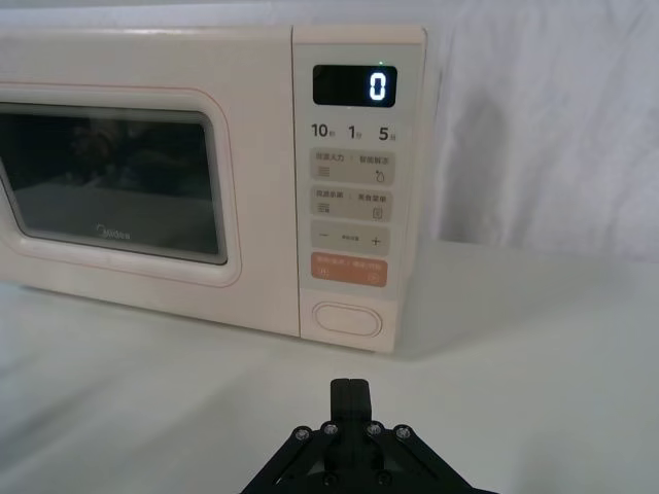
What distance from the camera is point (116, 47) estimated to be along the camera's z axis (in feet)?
0.913

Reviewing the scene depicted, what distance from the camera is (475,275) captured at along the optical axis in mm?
485

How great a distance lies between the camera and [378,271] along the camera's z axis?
0.305 meters

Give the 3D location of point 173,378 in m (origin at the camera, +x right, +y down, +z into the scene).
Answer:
(-0.126, 0.105, 0.328)

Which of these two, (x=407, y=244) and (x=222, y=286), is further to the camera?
(x=222, y=286)

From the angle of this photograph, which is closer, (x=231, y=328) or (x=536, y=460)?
(x=536, y=460)

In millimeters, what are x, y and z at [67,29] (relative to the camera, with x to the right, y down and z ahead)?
(-184, -155, 283)

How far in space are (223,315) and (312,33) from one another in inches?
9.60

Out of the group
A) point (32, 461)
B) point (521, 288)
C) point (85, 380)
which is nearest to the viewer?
point (32, 461)

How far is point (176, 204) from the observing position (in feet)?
1.101

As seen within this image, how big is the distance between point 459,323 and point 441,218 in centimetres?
27.2

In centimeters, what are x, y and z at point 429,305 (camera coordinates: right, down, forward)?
(10.7, 5.9, 42.8)

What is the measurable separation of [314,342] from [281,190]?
0.488ft

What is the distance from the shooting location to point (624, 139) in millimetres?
528

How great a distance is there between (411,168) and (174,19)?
520mm

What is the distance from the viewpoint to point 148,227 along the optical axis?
35.5 centimetres

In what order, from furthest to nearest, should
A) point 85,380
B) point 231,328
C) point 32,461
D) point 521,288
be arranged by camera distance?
point 521,288
point 231,328
point 85,380
point 32,461

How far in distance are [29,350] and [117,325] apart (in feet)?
0.235

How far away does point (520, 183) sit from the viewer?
1.921 feet

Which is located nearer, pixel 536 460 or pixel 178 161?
pixel 536 460

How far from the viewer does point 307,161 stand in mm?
281

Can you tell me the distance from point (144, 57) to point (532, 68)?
18.64 inches

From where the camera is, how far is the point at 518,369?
343 millimetres
